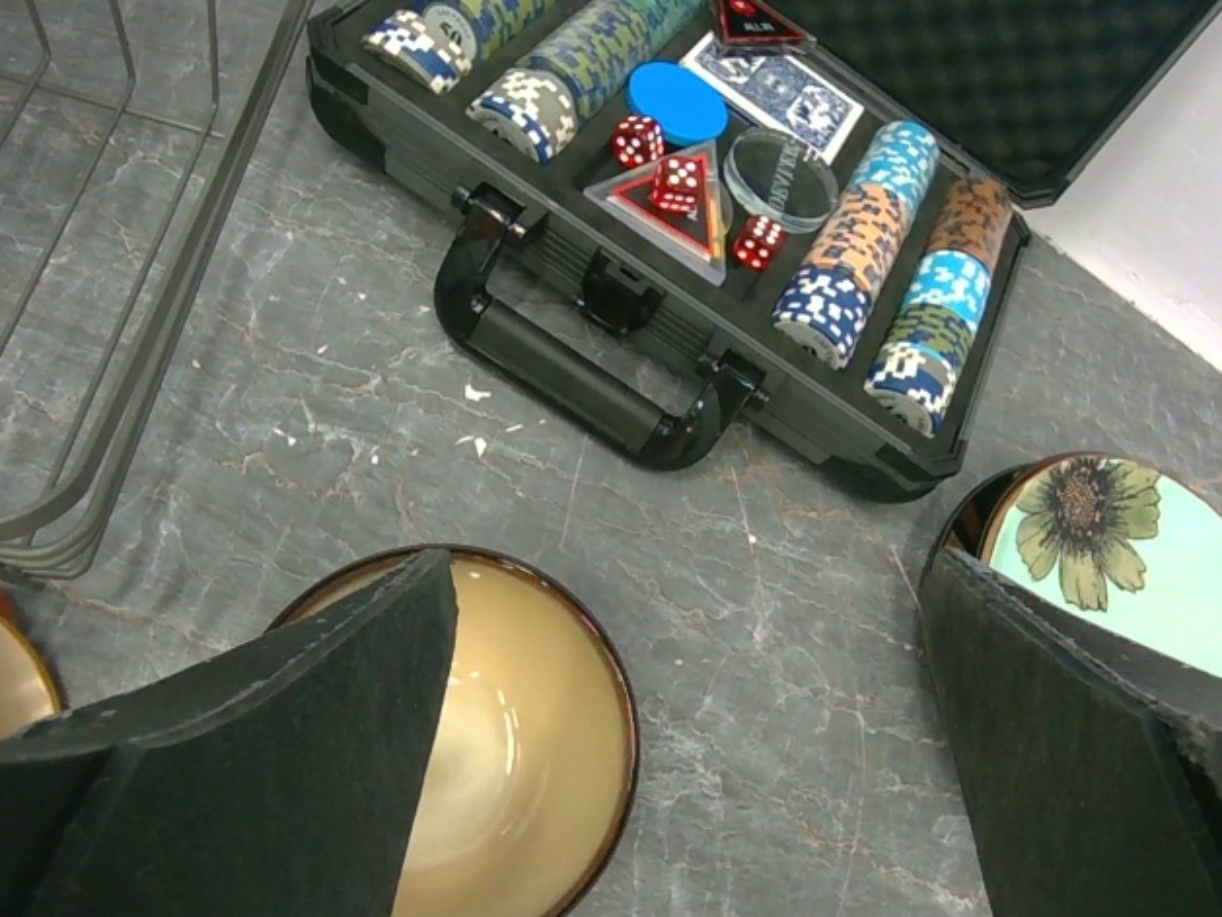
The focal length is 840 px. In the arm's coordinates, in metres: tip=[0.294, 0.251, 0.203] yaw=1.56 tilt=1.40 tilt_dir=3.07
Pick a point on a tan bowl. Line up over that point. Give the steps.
Tan bowl: at (530, 740)
Going straight down, the gripper lands at: (527, 725)
Offset right in the image ~ 0.002 m
Offset up in the image ~ -0.004 m
Image right, in the arm's axes = (cos(yaw), sin(yaw)) = (cos(1.56), sin(1.56)) = (0.011, 1.000)
Image up, in the arm's axes = (-sin(yaw), cos(yaw)) = (-1.000, 0.011)
Move = offset right * image right + offset up * image up = 0.002 * (0.011, 1.000) + (-0.004) * (-1.000, 0.011) = (0.004, 0.002) m
Target = tip + move = (0.294, 0.251) + (0.004, 0.002) = (0.298, 0.253) m
Length of the move = sqrt(0.004**2 + 0.002**2) = 0.004 m
Lined up before the move (within 0.02 m)? 0.004 < 0.02, so yes
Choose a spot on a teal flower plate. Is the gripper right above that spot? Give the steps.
Teal flower plate: at (1162, 575)
Going straight down, the gripper lands at: (527, 725)
Offset right in the image ~ 0.312 m
Offset up in the image ~ 0.099 m
Image right, in the arm's axes = (cos(yaw), sin(yaw)) = (cos(1.56), sin(1.56)) = (0.011, 1.000)
Image up, in the arm's axes = (-sin(yaw), cos(yaw)) = (-1.000, 0.011)
Move = offset right * image right + offset up * image up = 0.312 * (0.011, 1.000) + 0.099 * (-1.000, 0.011) = (-0.096, 0.313) m
Target = tip + move = (0.294, 0.251) + (-0.096, 0.313) = (0.198, 0.564) m
Length of the move = sqrt((-0.096)**2 + 0.313**2) = 0.327 m
Lined up (within 0.02 m)? 0.327 >= 0.02, so no
